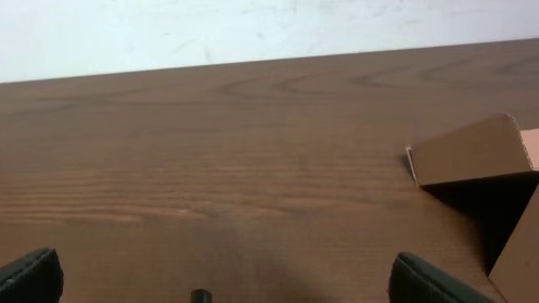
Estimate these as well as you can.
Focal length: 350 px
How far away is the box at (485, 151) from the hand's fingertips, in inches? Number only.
8.8
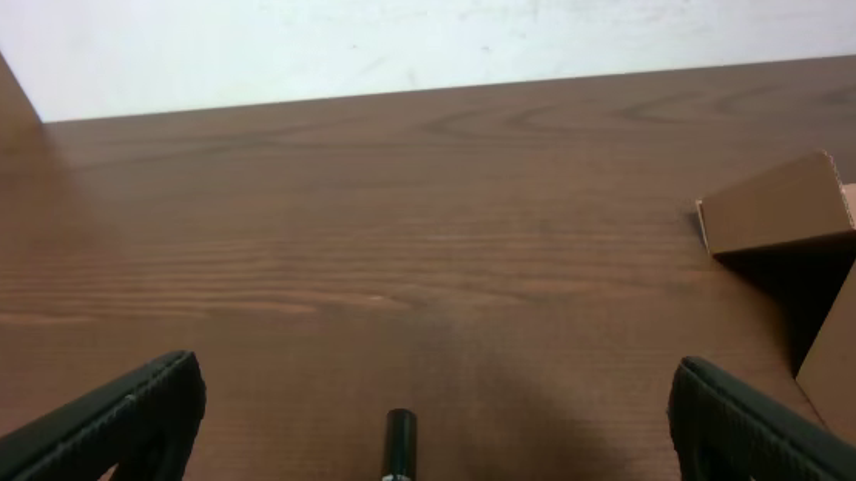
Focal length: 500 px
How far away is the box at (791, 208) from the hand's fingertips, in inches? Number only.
9.1
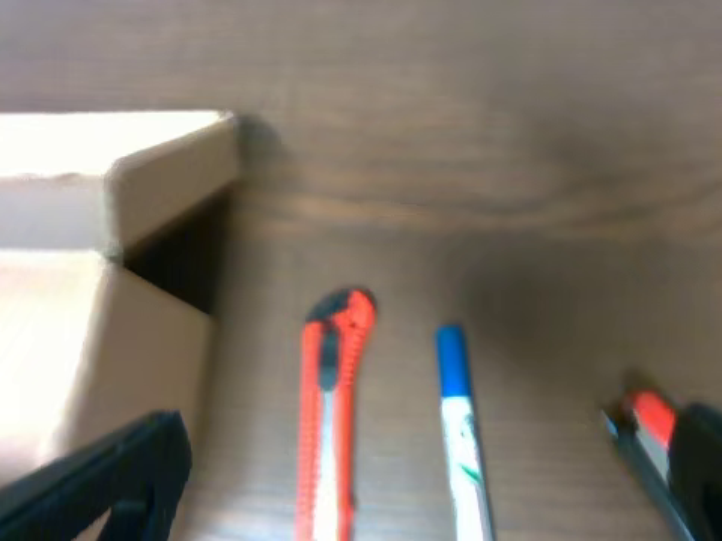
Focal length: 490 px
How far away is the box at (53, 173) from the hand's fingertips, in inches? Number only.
13.2
